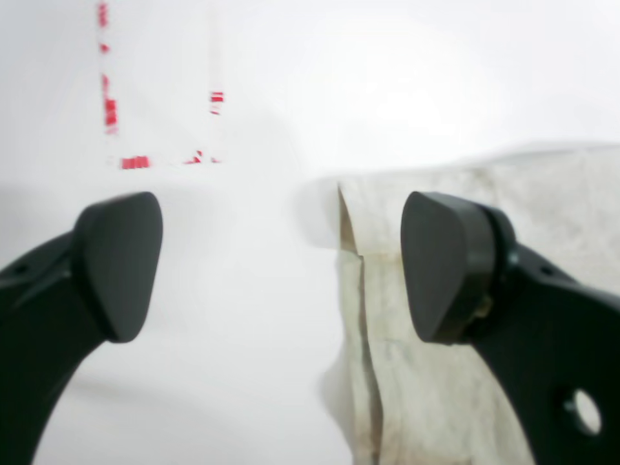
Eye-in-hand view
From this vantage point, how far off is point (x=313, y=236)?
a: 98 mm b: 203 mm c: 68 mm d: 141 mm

b

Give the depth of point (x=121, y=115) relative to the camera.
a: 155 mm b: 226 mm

b

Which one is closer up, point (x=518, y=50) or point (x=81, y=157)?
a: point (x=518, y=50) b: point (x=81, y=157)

a

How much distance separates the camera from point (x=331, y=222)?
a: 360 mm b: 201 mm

b

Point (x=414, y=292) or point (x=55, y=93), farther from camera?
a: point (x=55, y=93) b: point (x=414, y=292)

a

